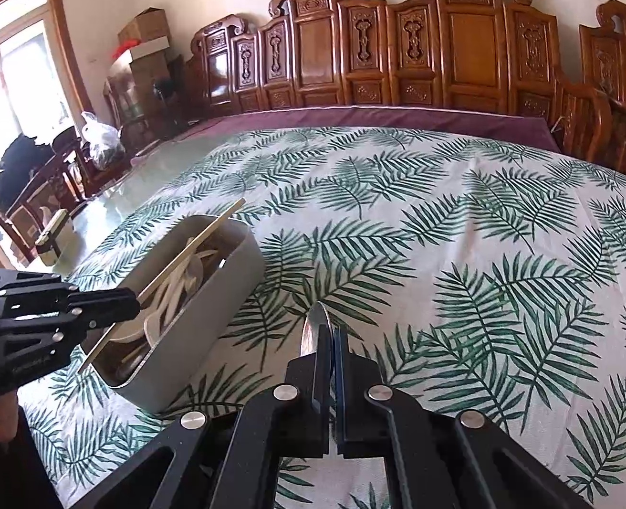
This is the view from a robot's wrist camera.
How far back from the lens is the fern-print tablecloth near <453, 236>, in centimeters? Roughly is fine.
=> about 29 centimeters
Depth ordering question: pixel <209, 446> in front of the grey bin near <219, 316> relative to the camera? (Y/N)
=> Y
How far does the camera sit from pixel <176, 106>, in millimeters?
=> about 1612 millimeters
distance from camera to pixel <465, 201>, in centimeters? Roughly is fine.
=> about 33 centimeters
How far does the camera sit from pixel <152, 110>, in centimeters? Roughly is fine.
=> about 157 centimeters
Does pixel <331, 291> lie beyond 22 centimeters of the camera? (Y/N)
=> Y
